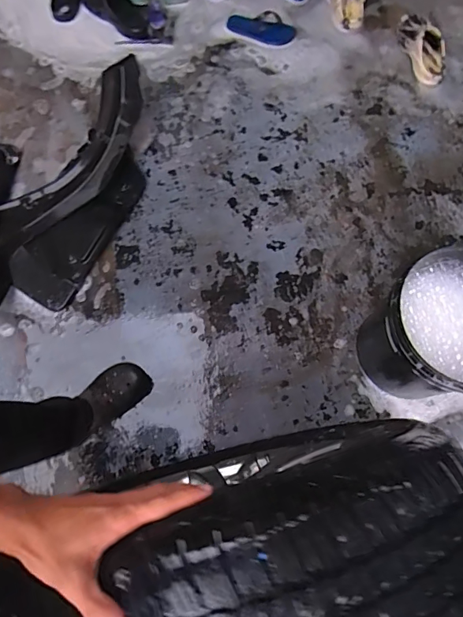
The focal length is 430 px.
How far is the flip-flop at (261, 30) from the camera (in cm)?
150.6
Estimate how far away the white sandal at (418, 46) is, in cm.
143.9
